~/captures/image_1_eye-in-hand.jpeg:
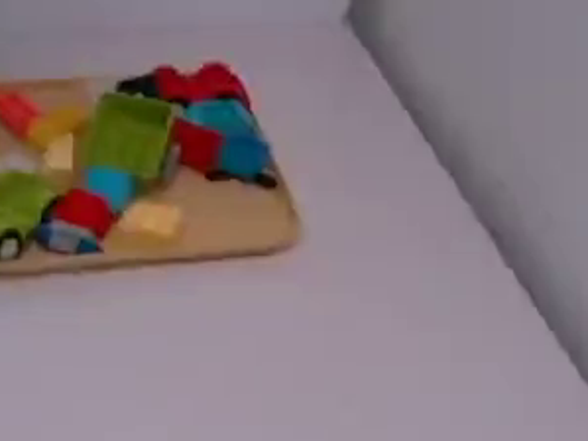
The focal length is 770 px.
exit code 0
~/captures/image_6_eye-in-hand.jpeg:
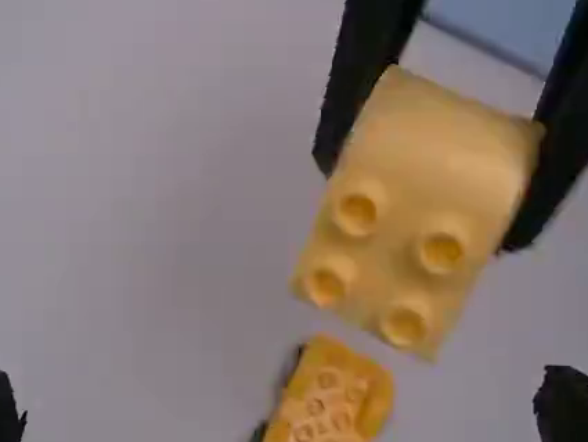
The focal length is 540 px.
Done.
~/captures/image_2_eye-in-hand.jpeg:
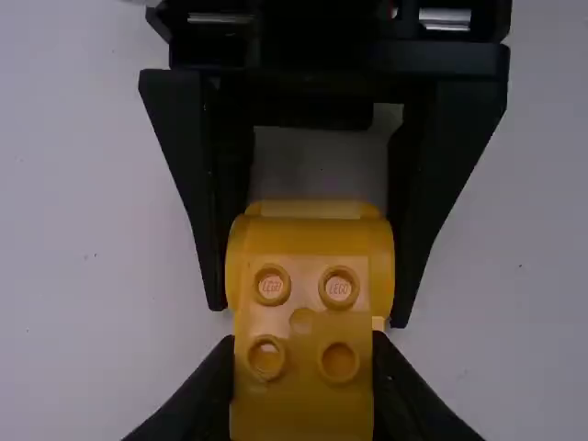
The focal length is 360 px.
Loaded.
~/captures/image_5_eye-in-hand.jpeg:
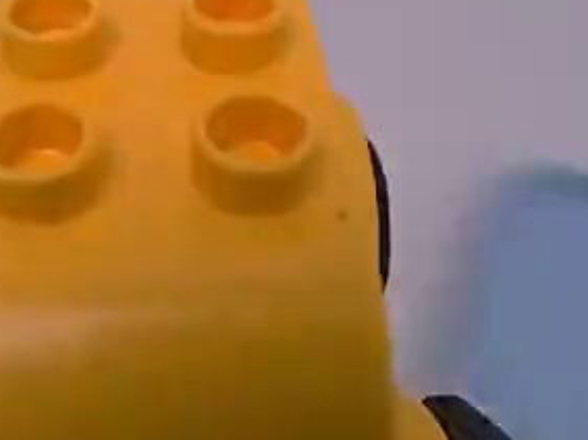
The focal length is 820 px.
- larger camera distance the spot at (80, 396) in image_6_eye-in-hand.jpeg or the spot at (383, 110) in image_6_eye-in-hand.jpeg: spot at (80, 396) in image_6_eye-in-hand.jpeg
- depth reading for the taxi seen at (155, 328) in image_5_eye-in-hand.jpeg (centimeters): 5.8
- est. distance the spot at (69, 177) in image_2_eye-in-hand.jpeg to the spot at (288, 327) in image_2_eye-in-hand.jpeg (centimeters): 13.7
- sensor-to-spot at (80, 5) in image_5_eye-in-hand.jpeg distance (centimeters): 7.9
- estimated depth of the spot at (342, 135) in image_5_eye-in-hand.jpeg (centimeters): 7.0
